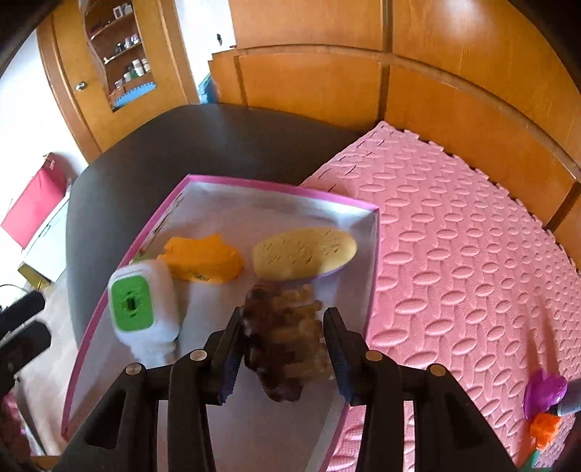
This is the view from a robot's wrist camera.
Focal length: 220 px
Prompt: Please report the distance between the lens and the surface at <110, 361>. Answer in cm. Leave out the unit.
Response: 12.9

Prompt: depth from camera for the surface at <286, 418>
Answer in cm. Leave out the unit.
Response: 11.2

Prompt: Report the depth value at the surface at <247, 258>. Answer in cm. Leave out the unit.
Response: 17.6

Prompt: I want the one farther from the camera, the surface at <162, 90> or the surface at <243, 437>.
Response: surface at <162, 90>

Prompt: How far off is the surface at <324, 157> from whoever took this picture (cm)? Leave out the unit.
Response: 30.2

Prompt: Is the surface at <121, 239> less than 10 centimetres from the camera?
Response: no

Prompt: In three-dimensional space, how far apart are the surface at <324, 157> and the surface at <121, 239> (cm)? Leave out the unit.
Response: 32.0

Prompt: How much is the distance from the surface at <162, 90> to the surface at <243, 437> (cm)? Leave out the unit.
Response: 198.0

